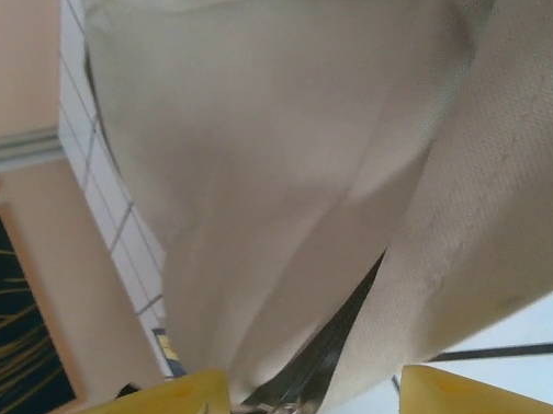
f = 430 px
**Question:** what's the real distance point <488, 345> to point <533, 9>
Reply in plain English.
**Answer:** Going straight from point <488, 345> to point <533, 9> covers 0.118m.

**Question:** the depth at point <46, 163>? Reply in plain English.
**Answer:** The range from the camera to point <46, 163> is 0.747m.

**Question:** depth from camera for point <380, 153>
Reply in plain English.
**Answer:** Point <380, 153> is at a depth of 0.138m.

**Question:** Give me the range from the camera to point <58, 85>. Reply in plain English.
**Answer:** Seen from the camera, point <58, 85> lies at a depth of 0.594m.

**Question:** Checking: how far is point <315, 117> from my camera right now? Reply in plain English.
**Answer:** The camera sees point <315, 117> at a depth of 0.163m.

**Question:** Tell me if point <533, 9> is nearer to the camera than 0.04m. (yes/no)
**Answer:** No

